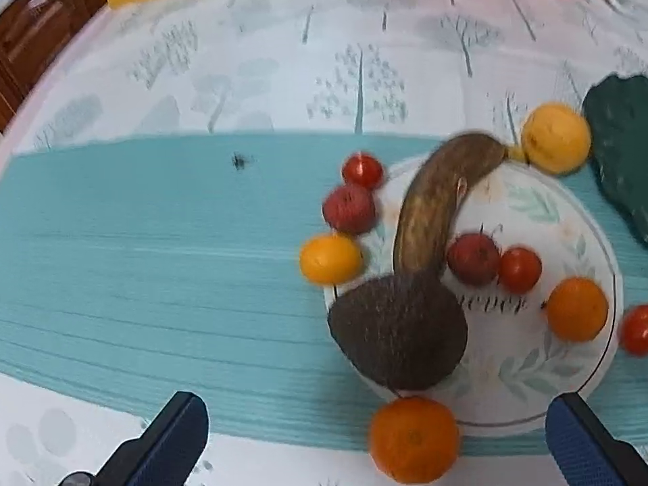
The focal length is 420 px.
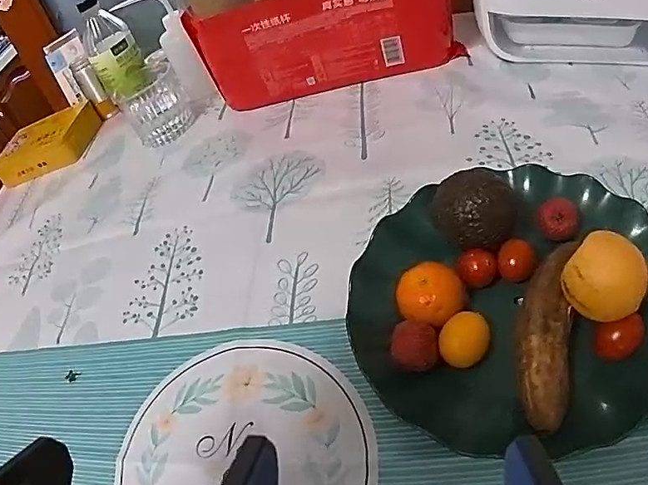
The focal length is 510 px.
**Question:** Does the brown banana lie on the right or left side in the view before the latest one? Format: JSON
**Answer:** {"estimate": "right"}

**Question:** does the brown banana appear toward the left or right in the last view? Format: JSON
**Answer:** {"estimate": "right"}

